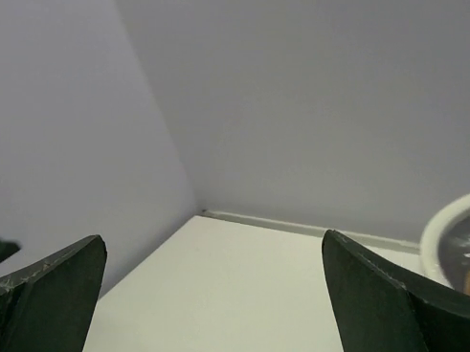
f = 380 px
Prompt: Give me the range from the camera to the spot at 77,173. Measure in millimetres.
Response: 897 mm

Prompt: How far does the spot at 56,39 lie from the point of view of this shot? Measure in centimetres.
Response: 84.2 cm

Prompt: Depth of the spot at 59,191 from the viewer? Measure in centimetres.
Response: 86.7 cm

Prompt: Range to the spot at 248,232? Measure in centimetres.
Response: 97.5 cm

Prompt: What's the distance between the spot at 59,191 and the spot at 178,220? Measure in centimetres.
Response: 38.0 cm

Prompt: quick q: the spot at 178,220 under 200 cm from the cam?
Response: yes

